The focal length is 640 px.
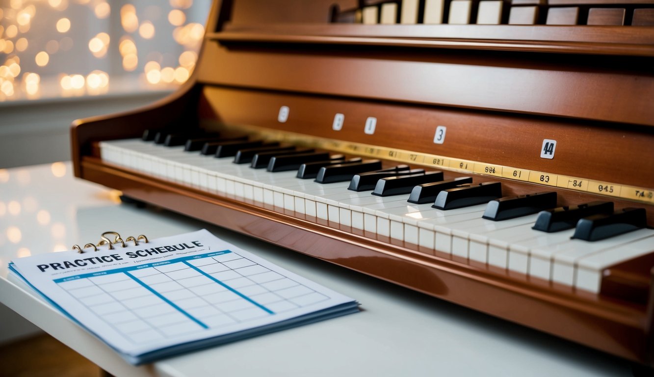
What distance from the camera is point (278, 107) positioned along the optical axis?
66.9 inches

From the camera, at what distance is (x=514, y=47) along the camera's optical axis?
3.68ft

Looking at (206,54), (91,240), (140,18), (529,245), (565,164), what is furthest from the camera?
(140,18)

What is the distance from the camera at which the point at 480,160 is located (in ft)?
4.01

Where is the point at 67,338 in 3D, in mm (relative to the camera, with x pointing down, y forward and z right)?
(216, 916, -374)

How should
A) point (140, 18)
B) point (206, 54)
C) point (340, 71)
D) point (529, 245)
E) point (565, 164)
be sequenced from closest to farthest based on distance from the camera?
point (529, 245) → point (565, 164) → point (340, 71) → point (206, 54) → point (140, 18)

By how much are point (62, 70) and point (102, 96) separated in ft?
0.86

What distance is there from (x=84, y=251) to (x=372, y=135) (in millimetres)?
658

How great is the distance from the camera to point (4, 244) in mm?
1270

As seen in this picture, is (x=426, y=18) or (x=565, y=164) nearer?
(x=565, y=164)

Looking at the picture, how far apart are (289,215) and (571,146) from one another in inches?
19.8

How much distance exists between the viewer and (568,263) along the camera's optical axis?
0.76m

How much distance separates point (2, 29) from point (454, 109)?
2.58 meters

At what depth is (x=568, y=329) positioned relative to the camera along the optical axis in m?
0.75

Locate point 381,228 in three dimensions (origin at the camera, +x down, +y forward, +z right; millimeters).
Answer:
(62, 989, 85)

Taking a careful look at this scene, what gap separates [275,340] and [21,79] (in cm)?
286

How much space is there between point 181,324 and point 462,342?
380 mm

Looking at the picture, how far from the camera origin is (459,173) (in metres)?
1.24

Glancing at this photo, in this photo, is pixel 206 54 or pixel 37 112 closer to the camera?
pixel 206 54

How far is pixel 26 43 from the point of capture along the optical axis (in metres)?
3.18

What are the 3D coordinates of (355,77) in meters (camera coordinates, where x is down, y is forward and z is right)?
(-0.26, 1.49, 0.07)

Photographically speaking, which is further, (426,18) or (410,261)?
(426,18)

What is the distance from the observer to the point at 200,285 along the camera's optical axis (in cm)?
98
